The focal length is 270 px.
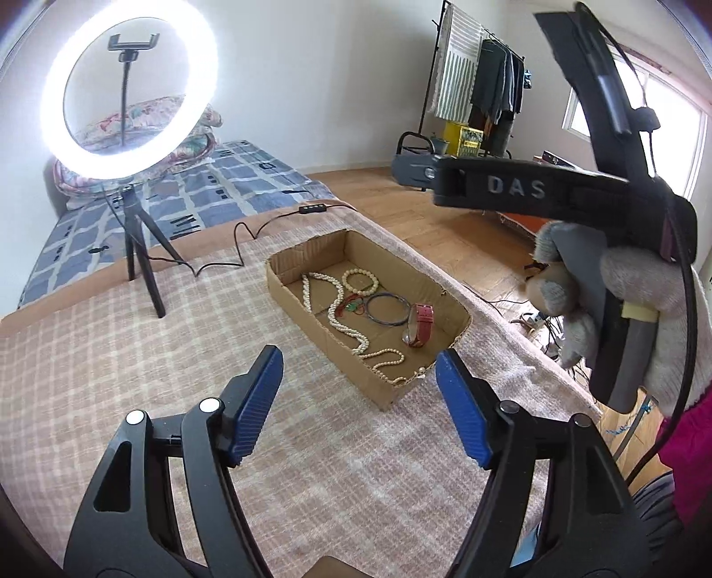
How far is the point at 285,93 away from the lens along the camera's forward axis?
52.59 inches

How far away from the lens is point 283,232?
54.8 centimetres

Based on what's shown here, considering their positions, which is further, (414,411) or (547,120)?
(547,120)

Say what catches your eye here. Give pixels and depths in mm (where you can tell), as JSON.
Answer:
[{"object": "dark thin bangle", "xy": [387, 310]}, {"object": "checked blanket", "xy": [89, 356]}, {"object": "long pearl necklace", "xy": [342, 327]}, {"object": "open cardboard box", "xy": [450, 291]}, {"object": "red-strapped watch", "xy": [418, 326], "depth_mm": 322}, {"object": "lit ring light", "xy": [129, 85]}]

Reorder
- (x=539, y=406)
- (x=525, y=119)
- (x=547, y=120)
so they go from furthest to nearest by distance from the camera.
1. (x=525, y=119)
2. (x=547, y=120)
3. (x=539, y=406)

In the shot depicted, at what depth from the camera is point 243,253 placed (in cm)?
48.0

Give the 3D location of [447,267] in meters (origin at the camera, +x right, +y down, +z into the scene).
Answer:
(0.384, -0.057, 1.123)

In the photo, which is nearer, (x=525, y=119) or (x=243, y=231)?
(x=243, y=231)

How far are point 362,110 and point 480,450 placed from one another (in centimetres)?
209.9

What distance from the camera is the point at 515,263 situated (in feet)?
4.080

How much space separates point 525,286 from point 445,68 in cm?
152.1

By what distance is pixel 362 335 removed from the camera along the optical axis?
35.8cm

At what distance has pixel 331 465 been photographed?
23.4cm

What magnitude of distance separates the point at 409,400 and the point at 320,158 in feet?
5.961

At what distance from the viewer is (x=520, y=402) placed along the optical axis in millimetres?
303

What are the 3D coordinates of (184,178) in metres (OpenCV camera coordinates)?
(-0.635, -0.379, 0.817)

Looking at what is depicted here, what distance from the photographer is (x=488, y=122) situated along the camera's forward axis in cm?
192.4

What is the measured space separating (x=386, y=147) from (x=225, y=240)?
1922 mm
